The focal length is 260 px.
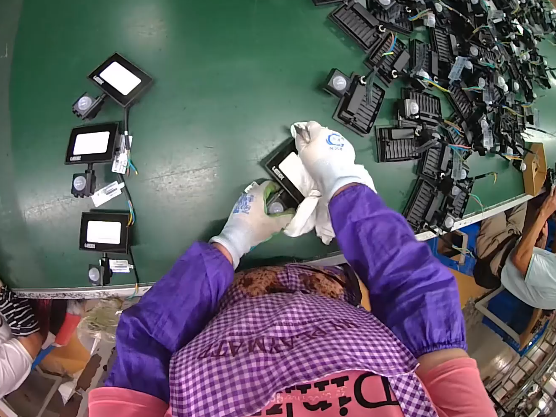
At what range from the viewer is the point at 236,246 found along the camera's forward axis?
1.171 ft

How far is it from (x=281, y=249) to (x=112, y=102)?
42.4 centimetres

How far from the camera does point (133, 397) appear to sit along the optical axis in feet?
0.546

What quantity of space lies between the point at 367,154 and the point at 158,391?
0.519 m

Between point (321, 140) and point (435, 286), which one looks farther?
point (321, 140)

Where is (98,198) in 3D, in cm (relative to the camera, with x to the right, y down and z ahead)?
(-33.4, -1.9, 39.9)

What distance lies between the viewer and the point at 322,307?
29.8 centimetres

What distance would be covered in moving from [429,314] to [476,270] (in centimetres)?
115.2

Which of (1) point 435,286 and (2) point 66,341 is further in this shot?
(2) point 66,341

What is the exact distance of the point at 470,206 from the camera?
1.869 feet

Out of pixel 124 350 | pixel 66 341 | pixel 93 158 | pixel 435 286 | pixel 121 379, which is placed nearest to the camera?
pixel 121 379

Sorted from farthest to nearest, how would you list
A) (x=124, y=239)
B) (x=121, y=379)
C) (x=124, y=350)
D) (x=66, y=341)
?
(x=66, y=341) > (x=124, y=239) > (x=124, y=350) > (x=121, y=379)

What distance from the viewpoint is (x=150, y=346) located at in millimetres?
248

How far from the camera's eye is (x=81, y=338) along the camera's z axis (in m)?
0.331

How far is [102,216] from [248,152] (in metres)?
0.294

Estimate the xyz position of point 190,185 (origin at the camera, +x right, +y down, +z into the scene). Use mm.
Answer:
(-153, -41, 435)

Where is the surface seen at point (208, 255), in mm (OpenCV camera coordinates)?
(-91, 62, 326)

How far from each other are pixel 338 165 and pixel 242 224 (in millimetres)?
166

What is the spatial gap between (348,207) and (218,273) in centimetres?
19.5

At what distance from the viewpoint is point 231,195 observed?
18.19 inches

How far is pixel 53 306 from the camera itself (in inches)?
22.27

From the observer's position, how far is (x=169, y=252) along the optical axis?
463mm
